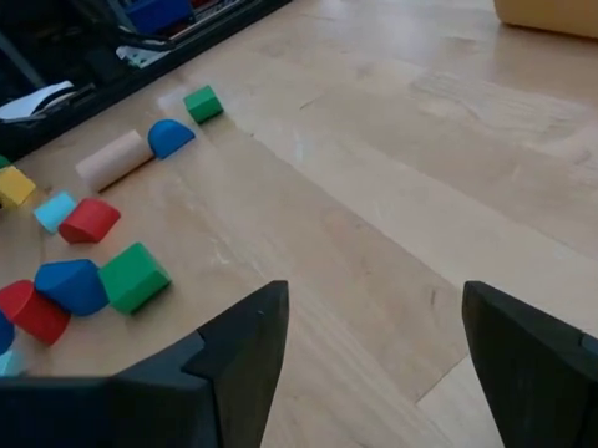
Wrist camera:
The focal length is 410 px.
1. Which half, bottom or top, does the plain wood cylinder at (x=126, y=153) occupy after the frame is given a three-quarter turn clockwise?
[1] bottom [2] top
1
2. Towing the small green cube at (x=133, y=278) and the plain wood cylinder at (x=126, y=153) away from the lens together, is the small green cube at (x=133, y=278) the trailing one?
[1] no [2] yes
2
3. Say someone nudges the small green cube at (x=133, y=278) straight toward the middle of the picture. Would it slide right or left?
[1] left [2] right
2
4. Which side edge, right or left, would the plain wood cylinder at (x=126, y=153) leave the frame through if it took the shortest horizontal path out?
[1] left [2] right
1
5. Reading the image from its top edge downward, does the small green cube at (x=133, y=278) come before the plain wood cylinder at (x=126, y=153)?
[1] no [2] yes
1
